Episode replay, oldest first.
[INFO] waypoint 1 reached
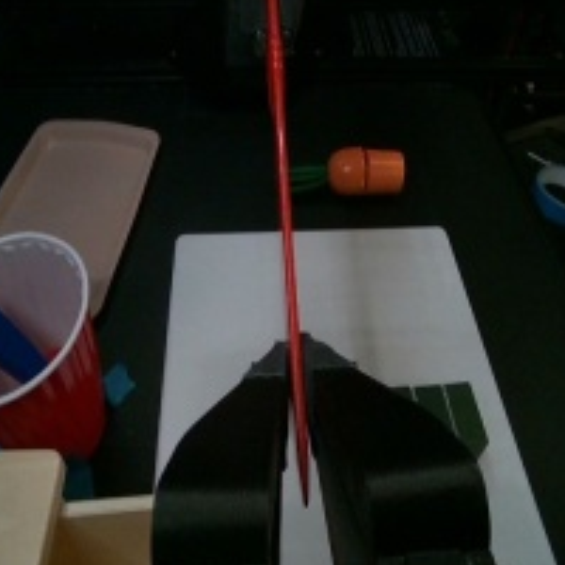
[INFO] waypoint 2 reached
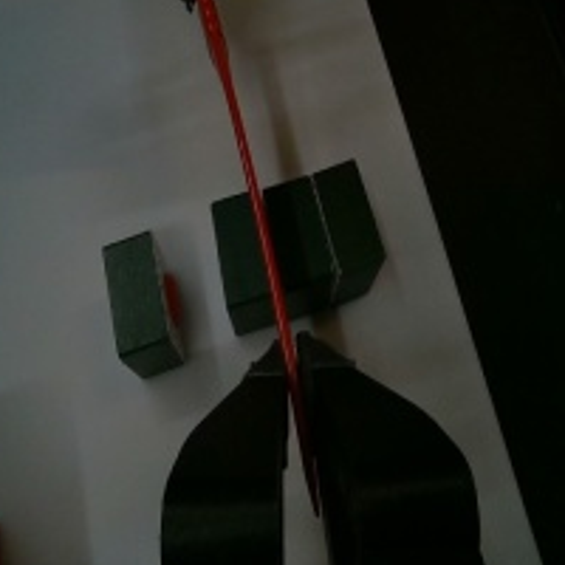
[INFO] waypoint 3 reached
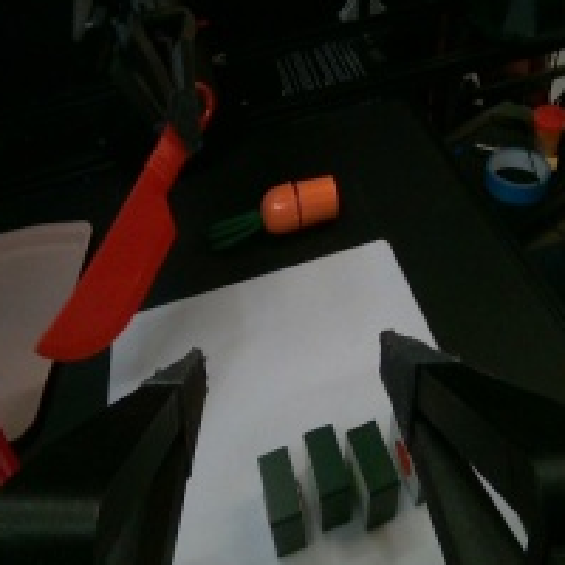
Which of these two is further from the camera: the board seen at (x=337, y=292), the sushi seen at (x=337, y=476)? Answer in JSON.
{"result": "board"}
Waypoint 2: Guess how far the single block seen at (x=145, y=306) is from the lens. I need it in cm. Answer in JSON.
{"result_cm": 17.0}
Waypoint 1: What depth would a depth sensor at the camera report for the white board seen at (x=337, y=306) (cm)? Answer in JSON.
{"result_cm": 37.5}
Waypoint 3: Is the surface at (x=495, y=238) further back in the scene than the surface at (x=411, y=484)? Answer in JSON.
{"result": true}
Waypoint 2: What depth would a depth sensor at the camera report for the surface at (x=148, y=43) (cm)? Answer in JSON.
{"result_cm": 25.0}
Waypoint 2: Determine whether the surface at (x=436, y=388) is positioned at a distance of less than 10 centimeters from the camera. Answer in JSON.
{"result": false}
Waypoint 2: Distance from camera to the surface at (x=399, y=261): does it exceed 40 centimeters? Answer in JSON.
{"result": false}
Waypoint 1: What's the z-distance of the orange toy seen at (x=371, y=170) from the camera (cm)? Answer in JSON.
{"result_cm": 43.7}
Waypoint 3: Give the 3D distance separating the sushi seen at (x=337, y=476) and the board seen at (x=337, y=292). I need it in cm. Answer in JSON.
{"result_cm": 15.3}
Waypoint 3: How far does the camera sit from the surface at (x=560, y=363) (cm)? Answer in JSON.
{"result_cm": 31.3}
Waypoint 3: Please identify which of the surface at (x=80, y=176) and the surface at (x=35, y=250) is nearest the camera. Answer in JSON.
{"result": "surface at (x=35, y=250)"}
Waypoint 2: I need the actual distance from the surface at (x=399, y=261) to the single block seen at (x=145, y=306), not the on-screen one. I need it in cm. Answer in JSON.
{"result_cm": 11.9}
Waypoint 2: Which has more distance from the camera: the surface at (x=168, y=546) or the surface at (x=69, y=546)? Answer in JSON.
{"result": "surface at (x=69, y=546)"}
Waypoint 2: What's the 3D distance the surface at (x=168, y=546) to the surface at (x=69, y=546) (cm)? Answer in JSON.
{"result_cm": 13.8}
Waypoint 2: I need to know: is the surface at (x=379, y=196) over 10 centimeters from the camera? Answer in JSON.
{"result": true}
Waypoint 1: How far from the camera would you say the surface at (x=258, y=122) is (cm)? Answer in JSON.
{"result_cm": 52.9}
